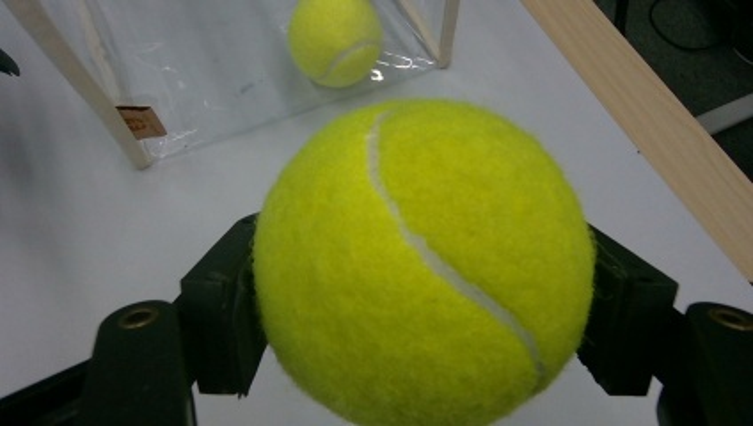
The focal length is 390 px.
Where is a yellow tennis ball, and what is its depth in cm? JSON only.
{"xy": [425, 245], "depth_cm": 5.3}
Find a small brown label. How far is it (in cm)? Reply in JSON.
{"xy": [139, 116], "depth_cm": 22.1}
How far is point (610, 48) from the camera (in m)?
0.37
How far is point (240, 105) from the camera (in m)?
0.29
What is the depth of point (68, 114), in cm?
27.2
